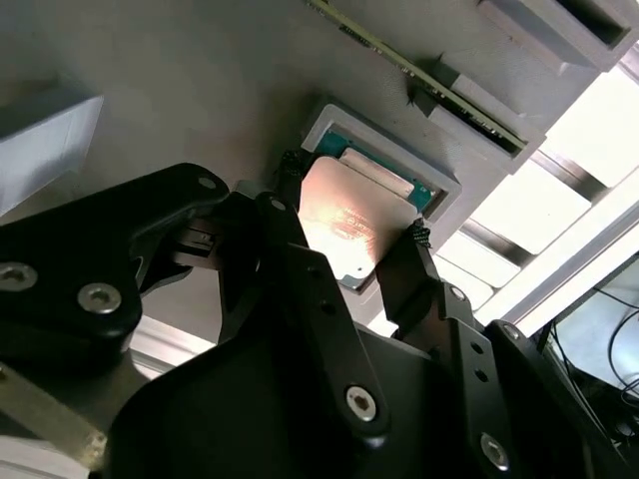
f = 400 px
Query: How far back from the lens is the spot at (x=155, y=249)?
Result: 9.6 cm.
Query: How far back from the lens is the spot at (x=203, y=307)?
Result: 18.9 cm.
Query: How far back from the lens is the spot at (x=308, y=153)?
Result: 13.7 cm.
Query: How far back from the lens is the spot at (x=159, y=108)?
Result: 13.9 cm.
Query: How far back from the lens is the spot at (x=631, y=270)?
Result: 105.0 cm.
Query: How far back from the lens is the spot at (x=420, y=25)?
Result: 12.3 cm.
